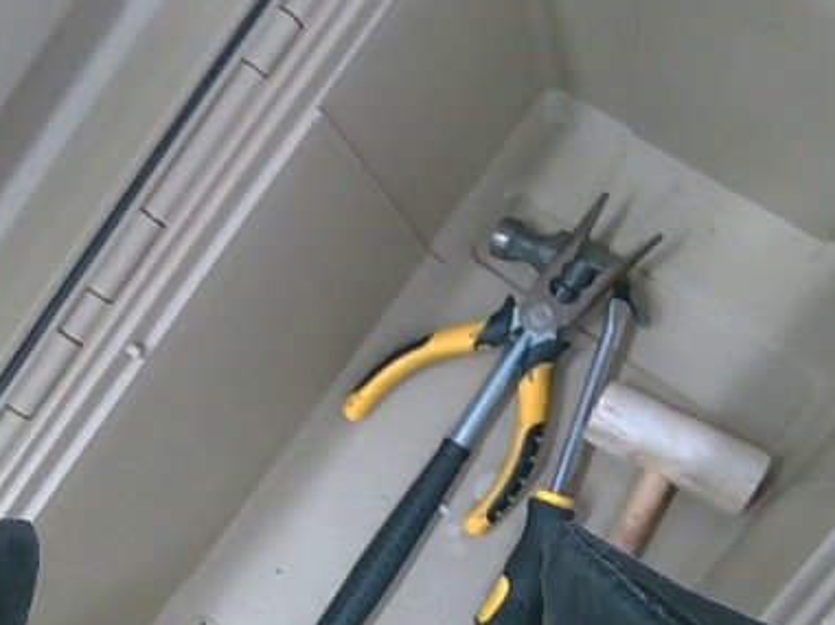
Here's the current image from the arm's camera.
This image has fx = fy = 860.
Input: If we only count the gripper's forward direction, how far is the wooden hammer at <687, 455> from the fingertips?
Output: 14.1 cm.
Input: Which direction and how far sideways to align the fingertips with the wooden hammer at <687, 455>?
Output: Right: 15.8 cm.
